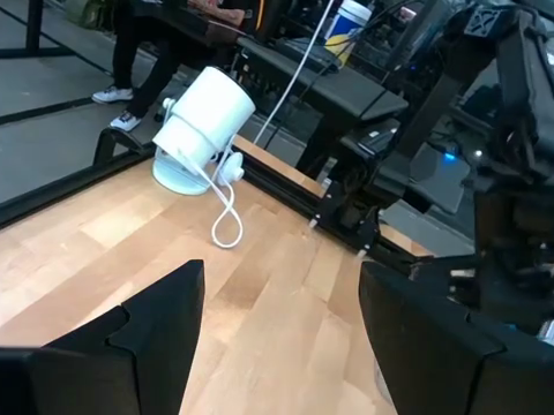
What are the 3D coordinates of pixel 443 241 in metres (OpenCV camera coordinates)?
(1.321, 0.273, 3.089)

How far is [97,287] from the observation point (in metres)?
0.400

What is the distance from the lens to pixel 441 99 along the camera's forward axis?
0.615 metres

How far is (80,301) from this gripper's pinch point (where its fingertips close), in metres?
0.349

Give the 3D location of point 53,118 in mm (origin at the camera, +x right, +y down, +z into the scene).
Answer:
(-1312, -526, 2085)

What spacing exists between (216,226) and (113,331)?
530 millimetres

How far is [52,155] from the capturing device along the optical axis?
6.010 feet

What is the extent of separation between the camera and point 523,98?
426mm

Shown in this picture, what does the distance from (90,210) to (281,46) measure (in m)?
0.905

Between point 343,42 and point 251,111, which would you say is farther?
point 343,42

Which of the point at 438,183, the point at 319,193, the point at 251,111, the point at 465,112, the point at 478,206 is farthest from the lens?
the point at 465,112

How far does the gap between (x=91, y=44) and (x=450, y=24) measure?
3.456 m

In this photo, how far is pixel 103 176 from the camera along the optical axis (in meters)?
0.545

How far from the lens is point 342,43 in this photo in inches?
53.26

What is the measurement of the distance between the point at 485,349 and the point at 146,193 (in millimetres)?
563

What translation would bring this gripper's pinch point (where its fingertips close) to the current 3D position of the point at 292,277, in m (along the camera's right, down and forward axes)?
(0.022, 0.087, 0.466)

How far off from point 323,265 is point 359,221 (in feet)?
0.431

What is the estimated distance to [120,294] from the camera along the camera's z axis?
1.337ft

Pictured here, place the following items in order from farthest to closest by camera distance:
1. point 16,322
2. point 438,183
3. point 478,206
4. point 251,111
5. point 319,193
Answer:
1. point 438,183
2. point 319,193
3. point 251,111
4. point 478,206
5. point 16,322

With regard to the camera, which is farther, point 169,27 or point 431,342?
point 169,27

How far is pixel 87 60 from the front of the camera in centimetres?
292.6

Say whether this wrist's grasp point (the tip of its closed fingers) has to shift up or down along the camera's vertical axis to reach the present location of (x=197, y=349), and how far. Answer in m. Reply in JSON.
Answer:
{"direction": "down", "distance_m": 0.136}

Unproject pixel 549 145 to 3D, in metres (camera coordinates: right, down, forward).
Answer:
(0.270, -0.061, 0.393)

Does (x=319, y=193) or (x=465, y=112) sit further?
(x=465, y=112)

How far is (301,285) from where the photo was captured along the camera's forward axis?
571 millimetres

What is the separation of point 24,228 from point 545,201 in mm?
544

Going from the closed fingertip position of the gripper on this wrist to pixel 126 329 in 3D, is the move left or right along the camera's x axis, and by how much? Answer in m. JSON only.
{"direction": "left", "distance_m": 0.027}
